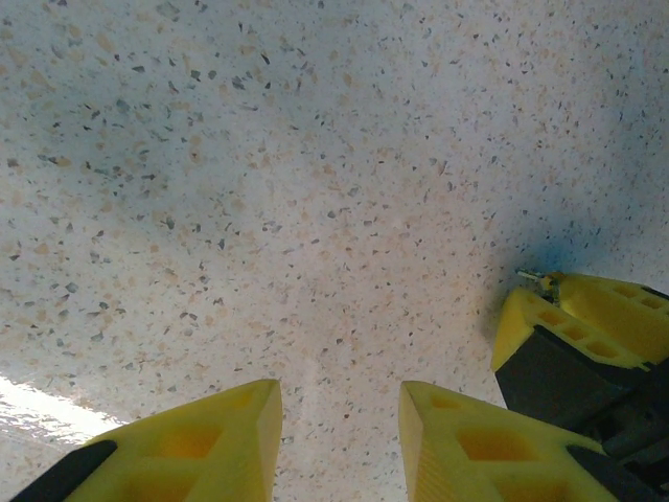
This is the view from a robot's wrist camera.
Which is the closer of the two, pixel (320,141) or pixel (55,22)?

Pixel (55,22) is closer.

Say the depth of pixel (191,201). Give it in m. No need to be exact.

0.12 metres from the camera.

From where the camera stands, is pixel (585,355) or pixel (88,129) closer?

Pixel (88,129) is closer to the camera.

